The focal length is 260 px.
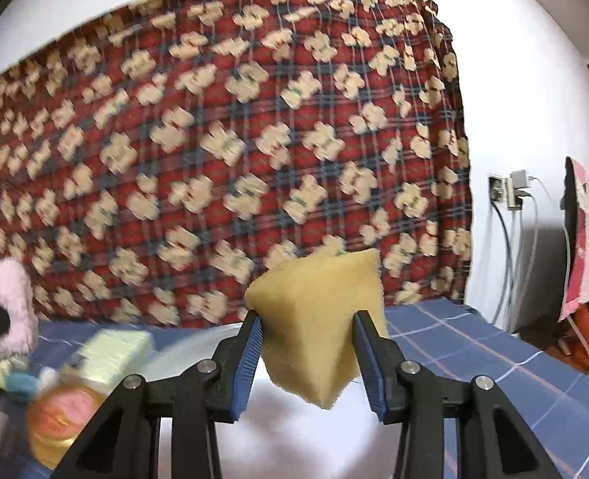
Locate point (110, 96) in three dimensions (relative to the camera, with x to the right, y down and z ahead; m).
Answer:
(-0.367, -0.285, 0.356)

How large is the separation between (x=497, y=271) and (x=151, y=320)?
85.6 centimetres

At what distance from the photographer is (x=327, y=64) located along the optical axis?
42.8cm

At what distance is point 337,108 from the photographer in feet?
1.458

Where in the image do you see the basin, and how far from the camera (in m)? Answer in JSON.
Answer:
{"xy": [203, 348], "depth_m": 0.283}

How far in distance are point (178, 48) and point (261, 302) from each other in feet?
1.771

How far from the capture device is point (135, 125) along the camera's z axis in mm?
361

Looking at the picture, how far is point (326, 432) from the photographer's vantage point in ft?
0.632

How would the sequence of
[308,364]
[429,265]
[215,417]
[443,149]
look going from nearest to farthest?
[215,417], [308,364], [443,149], [429,265]

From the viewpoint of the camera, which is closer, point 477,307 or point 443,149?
point 443,149

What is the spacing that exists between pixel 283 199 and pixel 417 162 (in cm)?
29.3

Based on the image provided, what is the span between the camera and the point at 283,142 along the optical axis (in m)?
0.429

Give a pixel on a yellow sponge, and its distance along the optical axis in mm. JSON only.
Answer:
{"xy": [316, 326], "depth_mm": 99}

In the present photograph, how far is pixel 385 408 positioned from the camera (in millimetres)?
59

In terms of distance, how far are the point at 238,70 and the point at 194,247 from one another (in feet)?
1.056

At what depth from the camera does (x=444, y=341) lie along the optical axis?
33.8 centimetres

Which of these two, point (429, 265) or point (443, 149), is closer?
point (443, 149)

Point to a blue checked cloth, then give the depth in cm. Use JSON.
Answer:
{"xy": [493, 352], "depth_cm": 26.9}

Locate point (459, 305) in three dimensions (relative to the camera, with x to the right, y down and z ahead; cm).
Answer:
(36.7, 14.4, 47.9)

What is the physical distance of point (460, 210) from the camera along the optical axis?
0.470 meters
